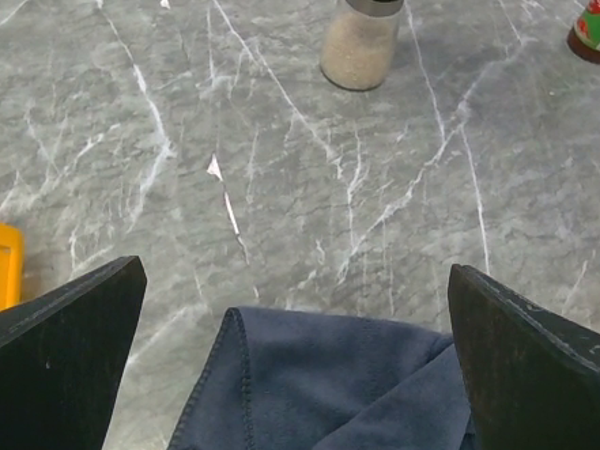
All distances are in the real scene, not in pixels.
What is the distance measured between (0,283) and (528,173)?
15.71 inches

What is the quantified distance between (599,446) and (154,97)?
0.420 meters

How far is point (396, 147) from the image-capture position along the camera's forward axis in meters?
0.442

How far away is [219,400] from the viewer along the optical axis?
0.316 m

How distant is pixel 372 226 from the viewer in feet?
1.311

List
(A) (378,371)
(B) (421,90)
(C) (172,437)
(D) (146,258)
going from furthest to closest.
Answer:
(B) (421,90), (D) (146,258), (A) (378,371), (C) (172,437)

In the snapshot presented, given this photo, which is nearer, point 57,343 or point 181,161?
point 57,343

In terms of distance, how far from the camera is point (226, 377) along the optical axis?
1.055 feet

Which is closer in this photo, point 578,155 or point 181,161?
point 181,161

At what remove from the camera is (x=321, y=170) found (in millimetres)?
419

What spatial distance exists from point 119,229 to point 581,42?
0.481m

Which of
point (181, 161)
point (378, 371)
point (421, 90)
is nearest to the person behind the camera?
point (378, 371)

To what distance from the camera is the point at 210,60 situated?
0.464 metres

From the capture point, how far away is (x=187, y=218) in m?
0.383

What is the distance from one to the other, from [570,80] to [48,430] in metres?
0.555

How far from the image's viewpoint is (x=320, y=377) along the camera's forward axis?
1.074ft

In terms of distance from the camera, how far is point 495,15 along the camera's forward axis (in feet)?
1.819

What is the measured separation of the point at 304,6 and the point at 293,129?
161 mm

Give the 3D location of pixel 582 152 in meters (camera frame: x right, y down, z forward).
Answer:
(0.256, -0.065, 0.469)

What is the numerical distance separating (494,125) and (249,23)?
0.802 ft

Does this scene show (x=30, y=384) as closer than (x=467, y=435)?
Yes

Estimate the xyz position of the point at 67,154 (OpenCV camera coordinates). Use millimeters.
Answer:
(-172, -53, 396)

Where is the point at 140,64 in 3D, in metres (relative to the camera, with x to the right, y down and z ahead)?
(-0.135, -0.136, 0.451)
